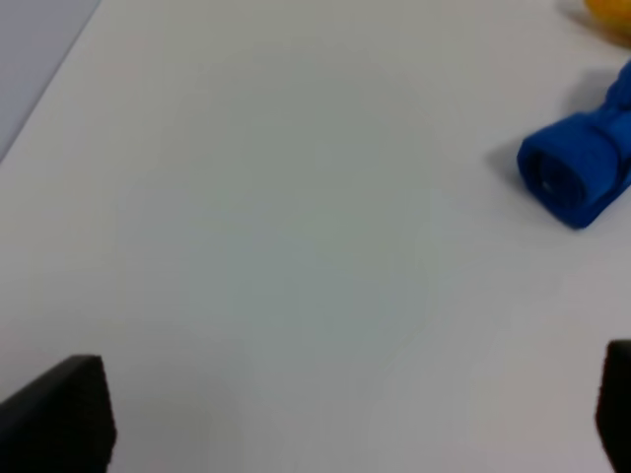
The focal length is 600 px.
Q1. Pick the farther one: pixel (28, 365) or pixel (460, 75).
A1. Ranking pixel (28, 365) and pixel (460, 75) by depth, the farther comes out as pixel (460, 75).

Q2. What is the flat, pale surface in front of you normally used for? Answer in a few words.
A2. Putting things on or working at.

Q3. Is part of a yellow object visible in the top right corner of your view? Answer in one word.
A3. Yes

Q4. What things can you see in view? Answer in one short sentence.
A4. I can see a rolled blue cloth-like item, part of a yellow object, a pale surface and my two black gripper fingertips.

